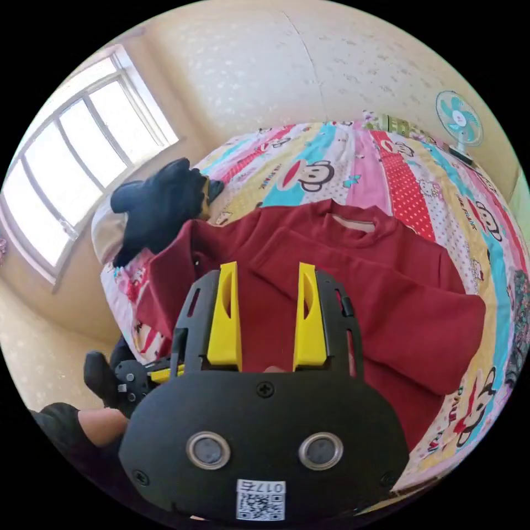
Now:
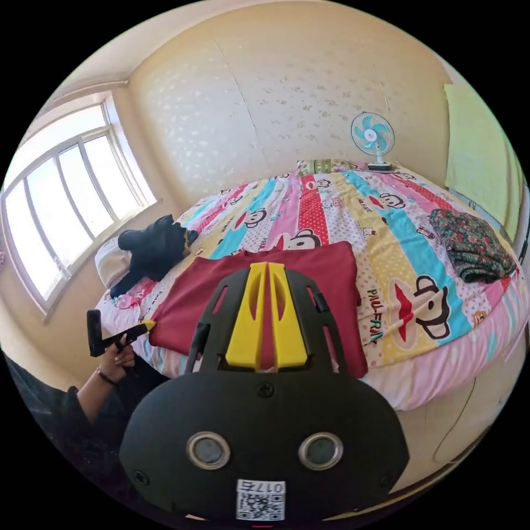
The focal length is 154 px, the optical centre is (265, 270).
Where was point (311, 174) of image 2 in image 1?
[383, 131]
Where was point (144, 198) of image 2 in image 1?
[164, 137]
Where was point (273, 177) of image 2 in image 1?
[331, 122]
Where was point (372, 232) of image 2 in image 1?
[481, 273]
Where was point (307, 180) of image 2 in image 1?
[381, 137]
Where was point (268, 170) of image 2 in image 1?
[324, 113]
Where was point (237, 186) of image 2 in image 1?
[281, 126]
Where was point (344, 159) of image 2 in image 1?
[422, 128]
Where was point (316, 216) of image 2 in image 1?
[416, 205]
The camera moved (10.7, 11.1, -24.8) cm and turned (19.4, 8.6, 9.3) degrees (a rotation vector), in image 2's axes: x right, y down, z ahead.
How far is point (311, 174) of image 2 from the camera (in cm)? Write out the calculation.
Match in image 1: (383, 131)
Lens distortion: too large to triangulate
Depth by eye ≈ 119.2 cm
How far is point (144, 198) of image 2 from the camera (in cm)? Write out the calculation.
Match in image 1: (164, 137)
Lens distortion: too large to triangulate
Depth by eye ≈ 159.0 cm
